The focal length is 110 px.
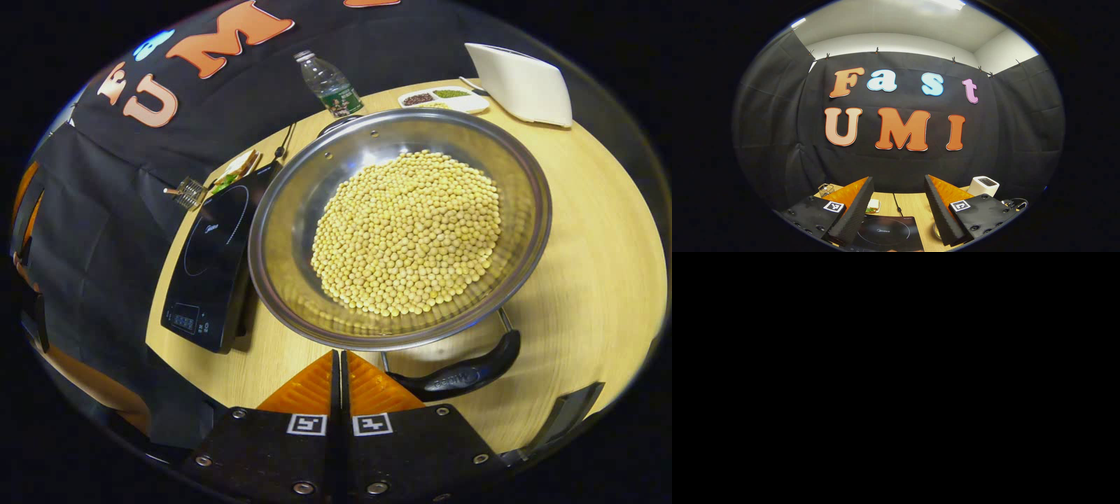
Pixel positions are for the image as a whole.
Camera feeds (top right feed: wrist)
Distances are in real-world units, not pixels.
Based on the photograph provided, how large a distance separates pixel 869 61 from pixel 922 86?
0.546 metres

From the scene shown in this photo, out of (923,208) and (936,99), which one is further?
(936,99)

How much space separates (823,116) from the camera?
0.709 metres

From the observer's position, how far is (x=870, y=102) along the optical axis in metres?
0.719

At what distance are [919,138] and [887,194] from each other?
0.492m

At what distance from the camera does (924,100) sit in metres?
0.717

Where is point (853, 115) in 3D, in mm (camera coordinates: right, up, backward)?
(-278, 89, -698)

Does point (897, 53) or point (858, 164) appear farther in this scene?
point (897, 53)

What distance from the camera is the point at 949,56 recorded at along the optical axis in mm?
1223

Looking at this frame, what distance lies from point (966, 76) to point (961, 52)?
1.096 m

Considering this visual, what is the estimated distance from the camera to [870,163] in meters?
0.676

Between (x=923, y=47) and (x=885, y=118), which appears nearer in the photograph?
(x=885, y=118)

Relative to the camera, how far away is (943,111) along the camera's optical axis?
706 mm

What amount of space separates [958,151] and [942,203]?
28.73 inches

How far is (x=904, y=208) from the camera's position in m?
0.480

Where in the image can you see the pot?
[936, 231]

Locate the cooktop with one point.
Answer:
(885, 232)

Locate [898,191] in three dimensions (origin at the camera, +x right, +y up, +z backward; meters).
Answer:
(0.014, -0.514, -0.662)

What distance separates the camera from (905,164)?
0.674 metres
